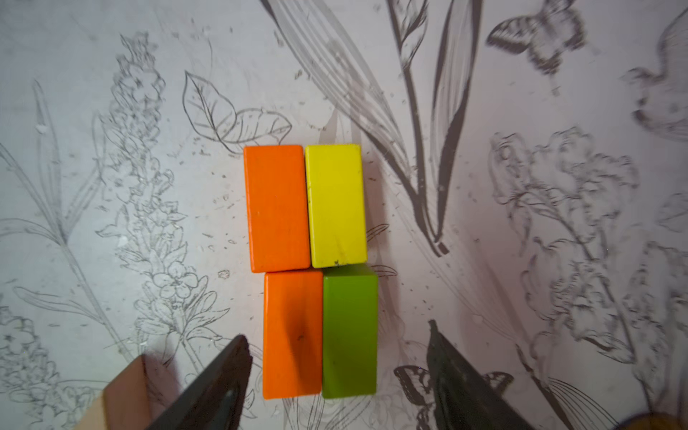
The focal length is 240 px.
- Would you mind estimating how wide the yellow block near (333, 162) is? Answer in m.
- 0.029 meters
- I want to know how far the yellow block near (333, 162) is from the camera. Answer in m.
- 0.126 meters
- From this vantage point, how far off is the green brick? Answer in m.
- 0.128 meters
